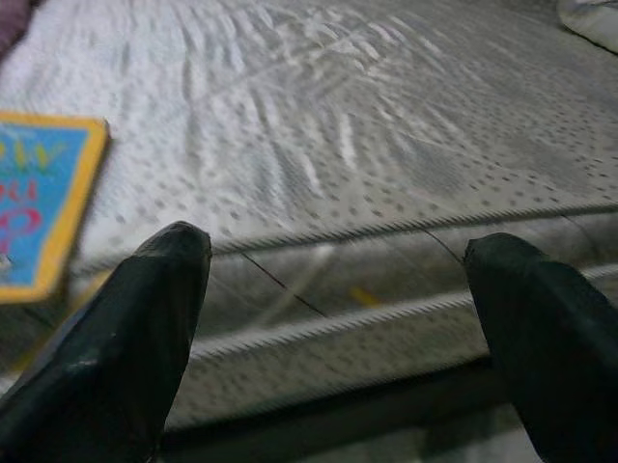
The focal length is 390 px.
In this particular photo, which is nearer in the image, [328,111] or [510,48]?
[328,111]

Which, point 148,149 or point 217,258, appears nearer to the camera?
point 217,258

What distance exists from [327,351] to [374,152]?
19.2 cm

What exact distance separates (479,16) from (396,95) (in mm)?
581

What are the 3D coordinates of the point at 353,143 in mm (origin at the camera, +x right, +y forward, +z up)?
(44, 394, 84)

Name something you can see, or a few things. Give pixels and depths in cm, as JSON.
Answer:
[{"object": "book", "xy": [40, 202], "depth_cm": 26.5}]

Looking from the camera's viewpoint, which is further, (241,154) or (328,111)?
(328,111)

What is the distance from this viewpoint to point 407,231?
0.308 metres

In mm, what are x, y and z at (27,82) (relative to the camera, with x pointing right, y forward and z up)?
(-294, 407, 150)

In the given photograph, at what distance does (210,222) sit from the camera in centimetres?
28.7

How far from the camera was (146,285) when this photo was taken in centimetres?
6.6

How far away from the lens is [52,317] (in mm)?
236

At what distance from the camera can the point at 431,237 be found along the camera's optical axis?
0.312m

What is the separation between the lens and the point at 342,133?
0.405 metres

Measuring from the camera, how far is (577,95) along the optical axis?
59.0 cm

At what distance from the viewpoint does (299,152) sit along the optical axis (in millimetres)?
369

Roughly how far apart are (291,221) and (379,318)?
0.107m

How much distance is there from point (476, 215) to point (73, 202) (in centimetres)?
31.1
